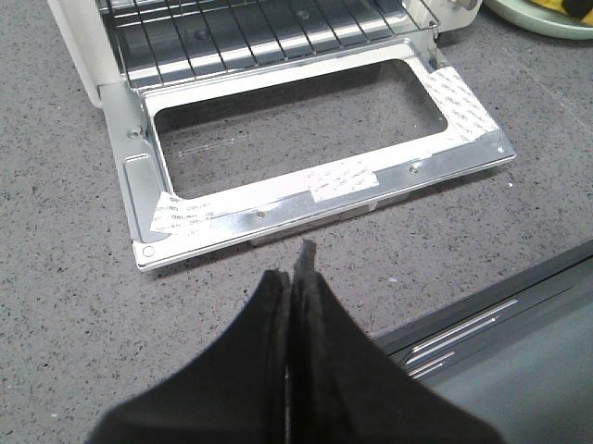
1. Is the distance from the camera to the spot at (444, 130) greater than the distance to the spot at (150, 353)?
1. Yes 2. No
1
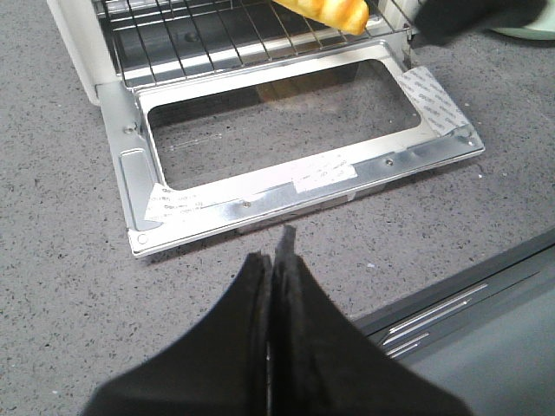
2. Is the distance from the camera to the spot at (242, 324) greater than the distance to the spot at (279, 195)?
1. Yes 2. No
2
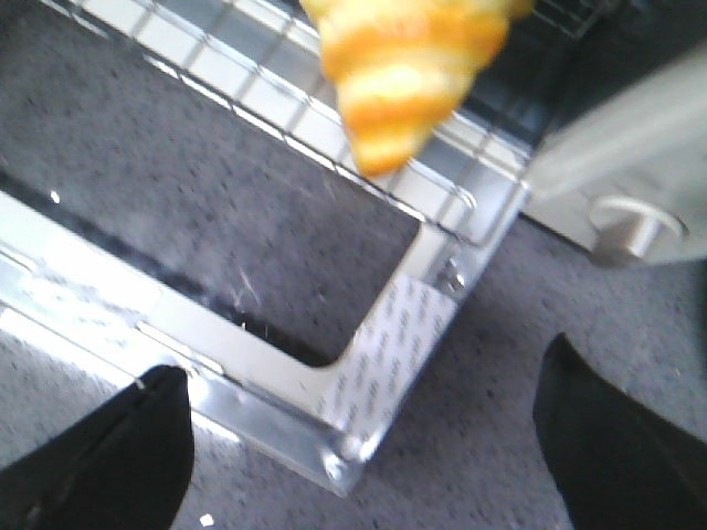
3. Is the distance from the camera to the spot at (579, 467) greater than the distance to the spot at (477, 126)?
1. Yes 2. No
2
